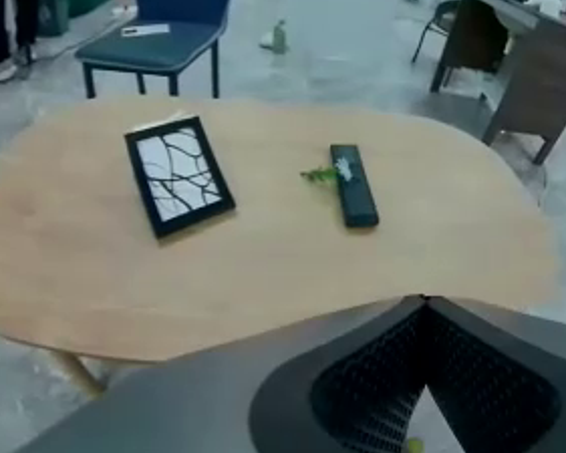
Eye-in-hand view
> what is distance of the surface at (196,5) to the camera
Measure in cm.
97.0 centimeters, roughly.
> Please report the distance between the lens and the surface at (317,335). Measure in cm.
9.4 centimeters from the camera.
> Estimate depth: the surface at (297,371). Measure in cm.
The camera is 7.7 centimeters from the surface at (297,371).
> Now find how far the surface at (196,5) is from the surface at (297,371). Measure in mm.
My estimate is 1241 millimeters.
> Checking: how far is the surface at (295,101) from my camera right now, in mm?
Estimated at 1553 millimeters.
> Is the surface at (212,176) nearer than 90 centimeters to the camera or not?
Yep
